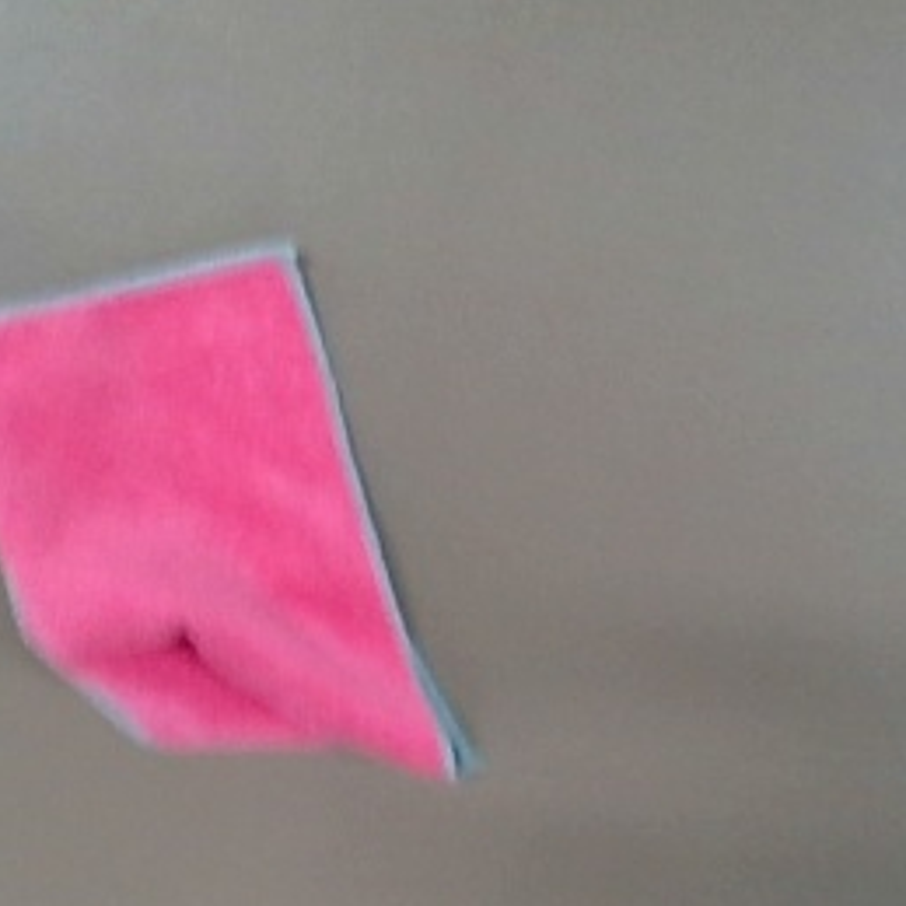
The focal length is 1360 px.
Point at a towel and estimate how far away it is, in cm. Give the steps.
Location: (166, 487)
Opposite edges: (101, 283), (265, 745)
Size in the image = sqrt((265 - 101)^2 + (745 - 283)^2) = 490 px
Real size: about 18.6 cm
Distance from the camera = focal length * real size / size in the image = 1360 * 18.6 / 490 = 51.6 cm
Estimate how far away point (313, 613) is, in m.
0.520
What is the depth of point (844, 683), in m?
0.533
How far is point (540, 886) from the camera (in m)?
0.553
